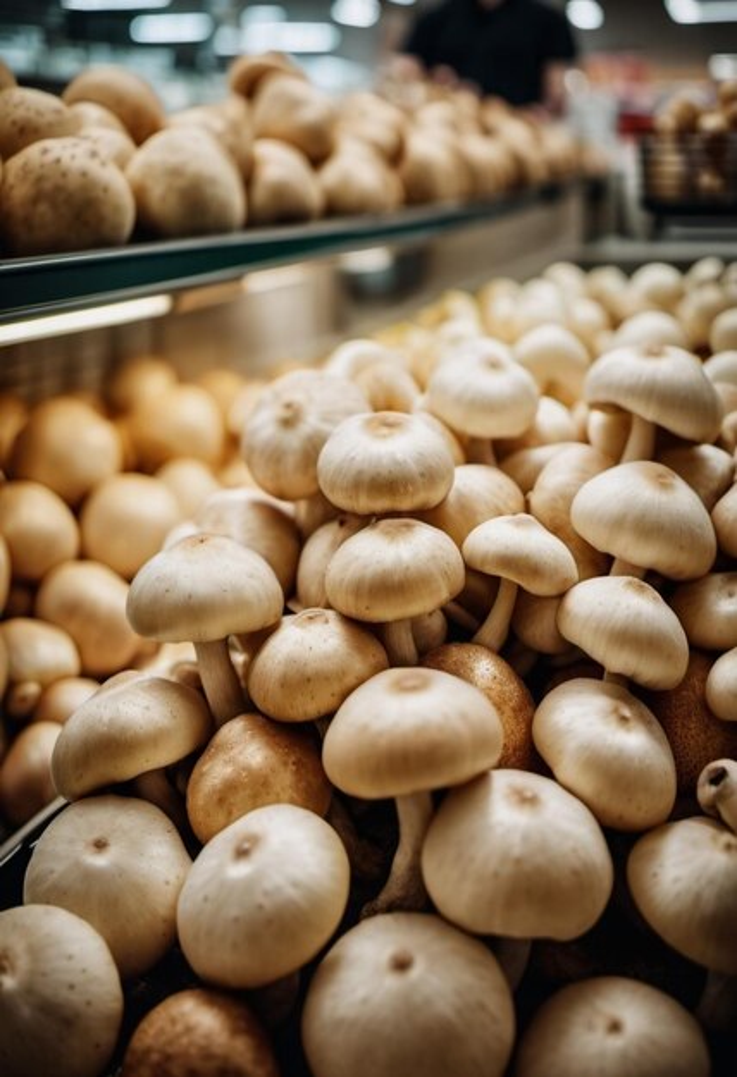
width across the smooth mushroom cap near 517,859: 5 cm
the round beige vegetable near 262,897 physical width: 5 cm
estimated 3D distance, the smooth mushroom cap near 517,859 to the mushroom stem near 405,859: 5 cm
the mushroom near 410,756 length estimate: 7 cm
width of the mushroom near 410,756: 5 cm
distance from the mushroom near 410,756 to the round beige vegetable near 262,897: 5 cm
